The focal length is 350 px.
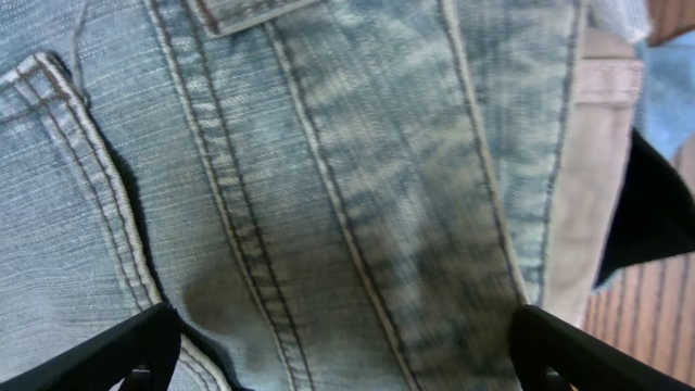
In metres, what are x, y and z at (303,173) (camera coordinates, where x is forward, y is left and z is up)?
(0.087, 0.010, 0.005)

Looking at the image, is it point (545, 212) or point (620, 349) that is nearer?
point (545, 212)

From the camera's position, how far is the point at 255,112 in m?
0.085

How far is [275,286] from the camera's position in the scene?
96 mm

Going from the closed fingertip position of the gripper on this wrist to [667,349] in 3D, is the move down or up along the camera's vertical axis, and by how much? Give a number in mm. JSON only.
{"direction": "down", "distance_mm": 35}

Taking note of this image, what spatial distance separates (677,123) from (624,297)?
76 mm

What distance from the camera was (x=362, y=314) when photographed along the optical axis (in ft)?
0.315

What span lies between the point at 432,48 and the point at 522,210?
0.177 feet

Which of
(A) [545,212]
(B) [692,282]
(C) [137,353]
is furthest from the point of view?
(B) [692,282]

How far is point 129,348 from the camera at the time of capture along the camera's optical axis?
74 millimetres

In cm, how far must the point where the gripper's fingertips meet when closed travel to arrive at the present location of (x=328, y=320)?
0.5

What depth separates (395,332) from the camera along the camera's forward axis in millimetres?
96

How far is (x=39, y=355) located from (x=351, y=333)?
0.109m

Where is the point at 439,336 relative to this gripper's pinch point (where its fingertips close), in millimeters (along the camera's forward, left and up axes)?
(1, -26, -4)

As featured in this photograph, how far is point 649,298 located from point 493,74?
136 millimetres

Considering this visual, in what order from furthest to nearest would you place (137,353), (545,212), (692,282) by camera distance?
(692,282) → (545,212) → (137,353)

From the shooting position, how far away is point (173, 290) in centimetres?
10.1

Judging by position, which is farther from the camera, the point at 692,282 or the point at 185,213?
the point at 692,282

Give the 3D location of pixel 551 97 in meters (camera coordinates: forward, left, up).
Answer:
(0.092, -0.055, 0.026)

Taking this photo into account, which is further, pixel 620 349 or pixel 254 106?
pixel 620 349

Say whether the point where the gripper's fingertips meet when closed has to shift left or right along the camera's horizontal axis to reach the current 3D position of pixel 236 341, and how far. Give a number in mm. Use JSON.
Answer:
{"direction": "left", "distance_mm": 32}

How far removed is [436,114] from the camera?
3.18 inches

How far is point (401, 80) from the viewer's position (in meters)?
0.079

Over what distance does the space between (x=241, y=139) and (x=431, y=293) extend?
0.063m

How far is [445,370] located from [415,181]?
0.056 metres

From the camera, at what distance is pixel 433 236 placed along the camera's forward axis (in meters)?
0.089

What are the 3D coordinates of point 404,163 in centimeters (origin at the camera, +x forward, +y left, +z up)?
(8.4, -1.4, 0.7)
